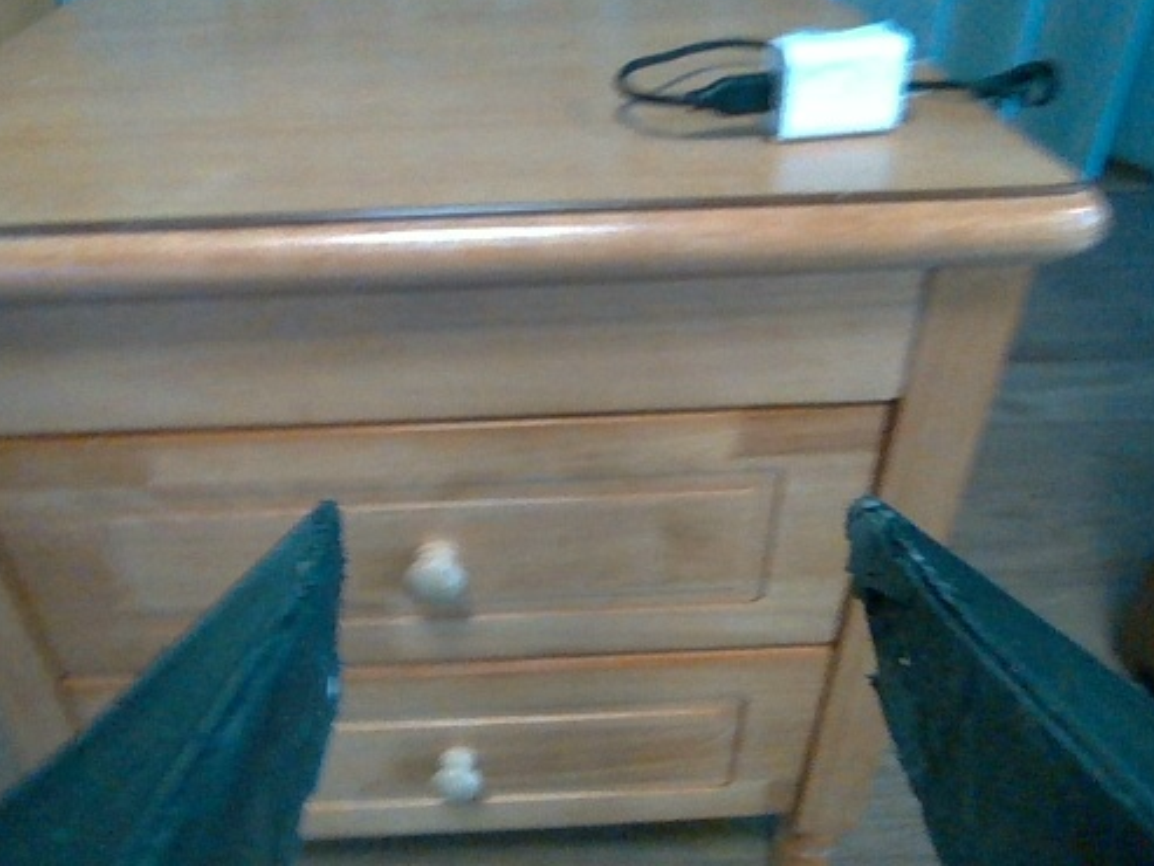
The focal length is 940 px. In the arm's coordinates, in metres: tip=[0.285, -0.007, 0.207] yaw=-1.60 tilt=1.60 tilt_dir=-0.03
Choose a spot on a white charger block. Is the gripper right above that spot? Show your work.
White charger block: at (841, 76)
Where the gripper would land: (587, 859)
Error right in the image ≈ 0.110 m
Error up in the image ≈ 0.260 m
Image right, in the arm's axes = (cos(yaw), sin(yaw)) = (cos(-1.60), sin(-1.60)) = (-0.029, -1.000)
Image up, in the arm's axes = (-sin(yaw), cos(yaw)) = (1.000, -0.029)
Move = error right × image right + error up × image up = 0.110 × (-0.029, -1.000) + 0.260 × (1.000, -0.029) = (0.257, -0.118) m
New position = tip + move = (0.285, -0.007) + (0.257, -0.118) = (0.542, -0.125) m
Distance to move = √(0.257² + (-0.118)²) = 0.283 m
Lined up (within 0.02 m)? 0.283 ≥ 0.02, so no
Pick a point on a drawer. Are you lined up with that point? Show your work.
Drawer: at (658, 532)
Where the gripper would land: (587, 859)
Error right in the image ≈ 0.044 m
Error up in the image ≈ 0.228 m
Image right, in the arm's axes = (cos(yaw), sin(yaw)) = (cos(-1.60), sin(-1.60)) = (-0.029, -1.000)
Image up, in the arm's axes = (-sin(yaw), cos(yaw)) = (1.000, -0.029)
Move = error right × image right + error up × image up = 0.044 × (-0.029, -1.000) + 0.228 × (1.000, -0.029) = (0.227, -0.051) m
New position = tip + move = (0.285, -0.007) + (0.227, -0.051) = (0.512, -0.058) m
Distance to move = √(0.227² + (-0.051)²) = 0.233 m
Lined up (within 0.02 m)? 0.233 ≥ 0.02, so no
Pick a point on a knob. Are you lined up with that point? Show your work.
Knob: at (436, 574)
Where the gripper would land: (587, 859)
Error right in the image ≈ -0.050 m
Error up in the image ≈ 0.215 m
Image right, in the arm's axes = (cos(yaw), sin(yaw)) = (cos(-1.60), sin(-1.60)) = (-0.029, -1.000)
Image up, in the arm's axes = (-sin(yaw), cos(yaw)) = (1.000, -0.029)
Move = error right × image right + error up × image up = -0.050 × (-0.029, -1.000) + 0.215 × (1.000, -0.029) = (0.216, 0.044) m
New position = tip + move = (0.285, -0.007) + (0.216, 0.044) = (0.501, 0.037) m
Distance to move = √(0.216² + 0.044²) = 0.220 m
Lined up (within 0.02 m)? 0.220 ≥ 0.02, so no
